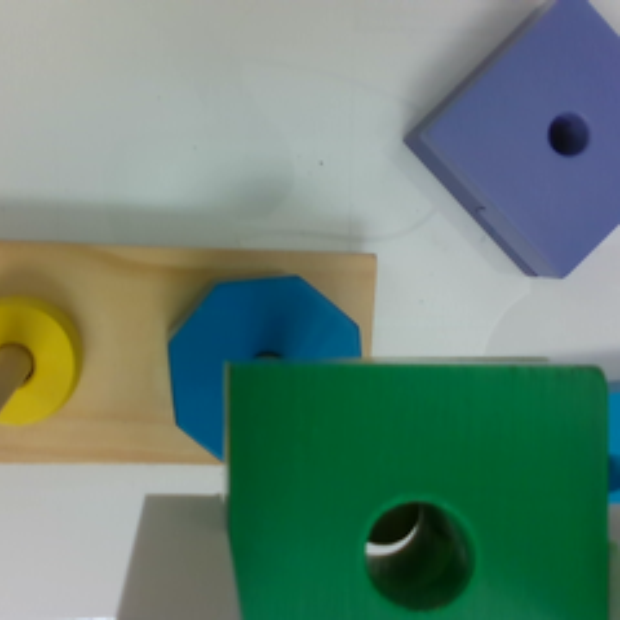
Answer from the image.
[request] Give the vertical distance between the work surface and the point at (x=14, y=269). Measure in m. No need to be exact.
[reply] 0.02
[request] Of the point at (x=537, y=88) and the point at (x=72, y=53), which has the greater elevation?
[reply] point at (x=537, y=88)
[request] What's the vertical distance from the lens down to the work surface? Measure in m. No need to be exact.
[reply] 0.33
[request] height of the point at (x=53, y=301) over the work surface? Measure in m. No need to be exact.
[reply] 0.02
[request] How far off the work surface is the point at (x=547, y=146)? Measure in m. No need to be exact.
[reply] 0.03
